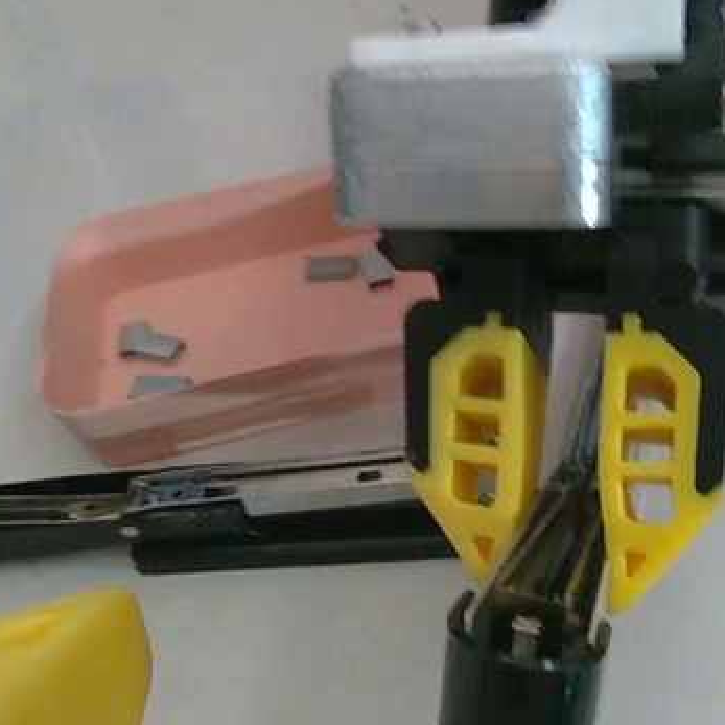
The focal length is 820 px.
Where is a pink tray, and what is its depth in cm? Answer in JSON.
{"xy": [299, 362], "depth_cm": 31.9}
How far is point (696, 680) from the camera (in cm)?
26.0
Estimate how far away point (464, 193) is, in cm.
11.7
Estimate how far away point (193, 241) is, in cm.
41.4
